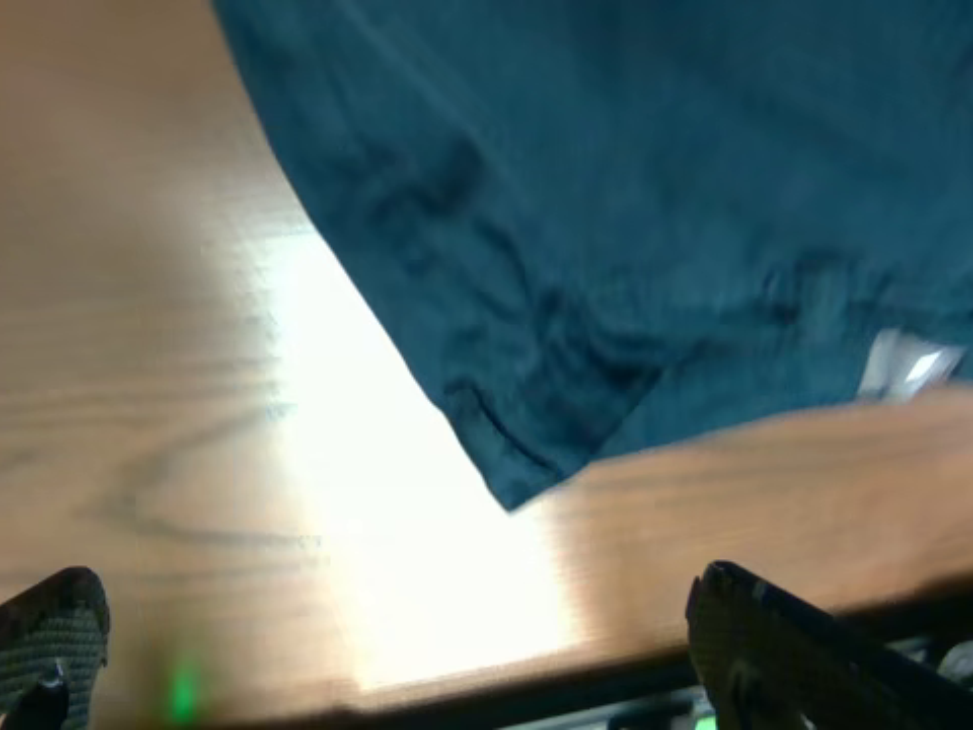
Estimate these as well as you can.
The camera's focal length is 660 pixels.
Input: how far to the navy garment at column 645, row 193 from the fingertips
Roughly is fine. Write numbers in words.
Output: Sixteen centimetres.
